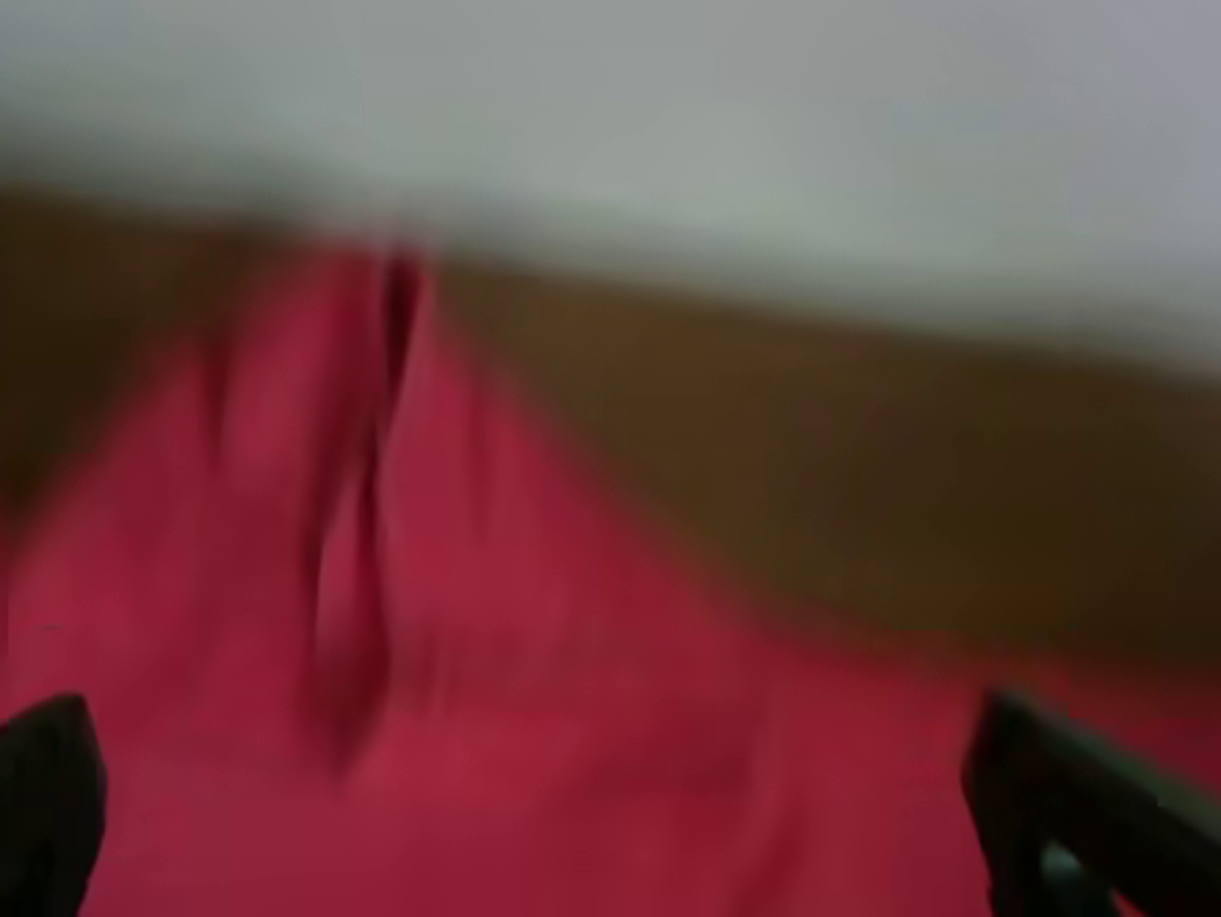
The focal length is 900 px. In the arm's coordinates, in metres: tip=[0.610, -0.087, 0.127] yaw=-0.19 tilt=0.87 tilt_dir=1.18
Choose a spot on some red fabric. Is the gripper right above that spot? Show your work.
Red fabric: pixel (443, 708)
Spot straight below the gripper: (402, 765)
Gap right in the image ≈ 0.010 m
Gap up in the image ≈ 0.013 m
Image right, in the arm's axes = (cos(yaw), sin(yaw)) = (cos(-0.19), sin(-0.19)) = (0.982, -0.189)
Image up, in the arm's axes = (-sin(yaw), cos(yaw)) = (0.189, 0.982)
Move = gap right × image right + gap up × image up = 0.010 × (0.982, -0.189) + 0.013 × (0.189, 0.982) = (0.012, 0.011) m
Target = tip + move = (0.610, -0.087) + (0.012, 0.011) = (0.622, -0.076) m
Distance to move = √(0.012² + 0.011²) = 0.016 m
Lined up (within 0.02 m)? 0.016 < 0.02, so yes
